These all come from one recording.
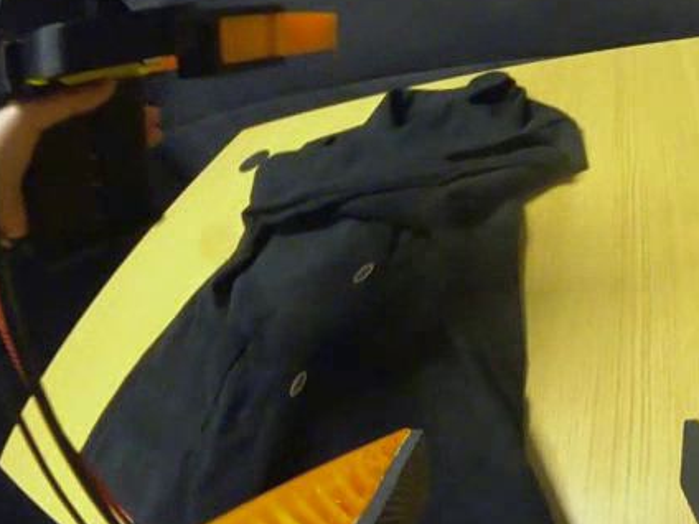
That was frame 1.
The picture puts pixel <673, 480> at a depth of 0.20 m.
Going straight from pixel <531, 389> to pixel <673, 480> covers 0.10 m.
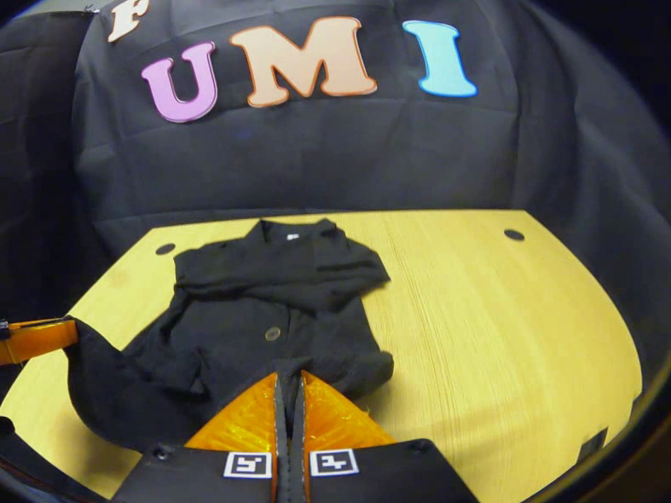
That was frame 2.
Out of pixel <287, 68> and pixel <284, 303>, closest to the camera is pixel <284, 303>.
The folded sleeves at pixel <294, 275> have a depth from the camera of 0.42 m.
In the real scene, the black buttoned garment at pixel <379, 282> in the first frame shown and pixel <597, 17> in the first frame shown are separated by 0.60 m, point to point.
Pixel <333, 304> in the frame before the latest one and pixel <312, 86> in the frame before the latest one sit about 0.77 m from each other.
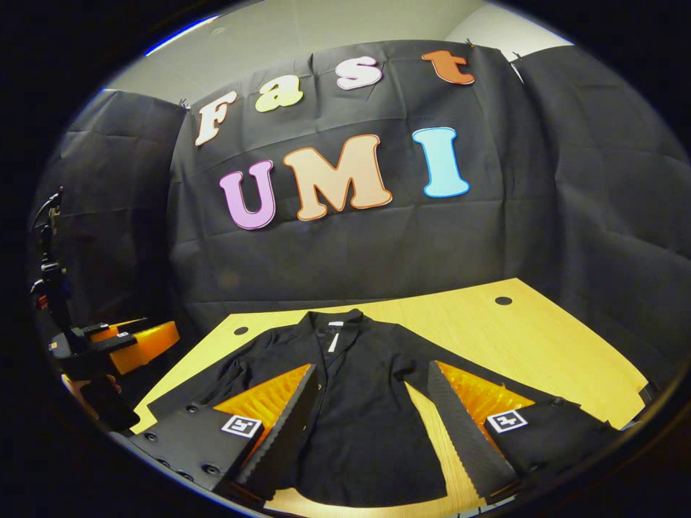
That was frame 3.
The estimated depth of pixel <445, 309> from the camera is 0.63 m.
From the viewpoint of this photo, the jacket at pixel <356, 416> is 0.31 m away.
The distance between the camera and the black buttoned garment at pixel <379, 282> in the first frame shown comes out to 0.41 m.
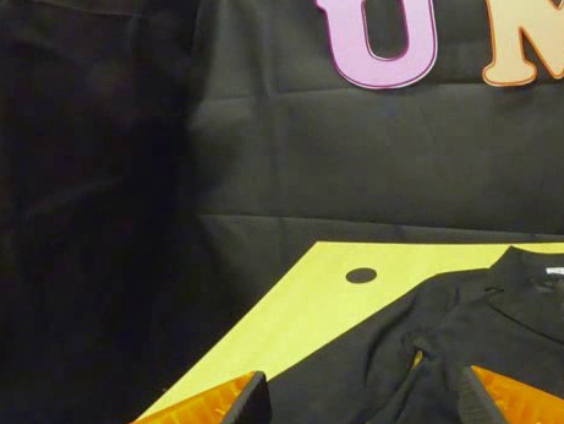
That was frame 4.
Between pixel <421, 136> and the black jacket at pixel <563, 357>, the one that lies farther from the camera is pixel <421, 136>.
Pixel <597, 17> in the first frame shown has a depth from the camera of 0.67 m.
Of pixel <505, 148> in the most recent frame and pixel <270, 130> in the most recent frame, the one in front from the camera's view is pixel <505, 148> in the most recent frame.
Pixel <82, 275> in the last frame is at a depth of 0.64 m.
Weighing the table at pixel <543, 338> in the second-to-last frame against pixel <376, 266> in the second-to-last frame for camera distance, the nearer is the table at pixel <543, 338> in the second-to-last frame.
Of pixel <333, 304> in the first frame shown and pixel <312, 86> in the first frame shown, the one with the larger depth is pixel <312, 86> in the first frame shown.
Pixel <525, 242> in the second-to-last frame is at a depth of 0.71 m.
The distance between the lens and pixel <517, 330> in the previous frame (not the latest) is 0.43 m.
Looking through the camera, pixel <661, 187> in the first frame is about 0.36 m away.
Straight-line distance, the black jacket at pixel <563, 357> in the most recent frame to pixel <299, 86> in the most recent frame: 0.83 m.
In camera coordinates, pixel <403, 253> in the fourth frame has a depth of 0.68 m.
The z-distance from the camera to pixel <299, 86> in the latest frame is 0.89 m.
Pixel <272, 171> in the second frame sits 0.80 m from the camera.
